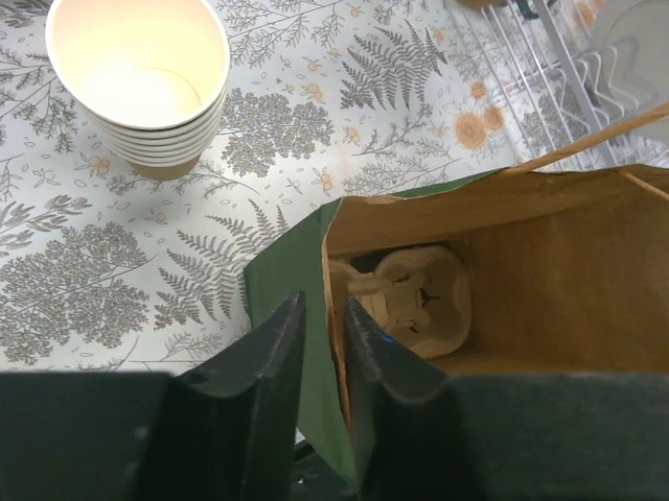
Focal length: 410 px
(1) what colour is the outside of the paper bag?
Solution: the outside of the bag is dark green.
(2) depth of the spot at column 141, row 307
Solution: 35.4 centimetres
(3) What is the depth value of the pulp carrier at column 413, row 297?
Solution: 40.0 centimetres
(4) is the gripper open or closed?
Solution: slightly open, with a narrow gap
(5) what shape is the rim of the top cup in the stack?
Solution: round
